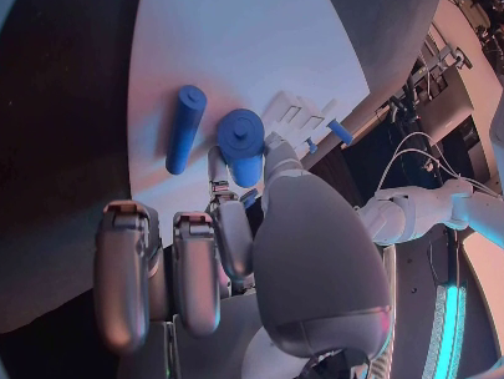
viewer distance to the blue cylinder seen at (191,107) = 6.8 centimeters
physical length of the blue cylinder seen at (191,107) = 4.6 centimeters
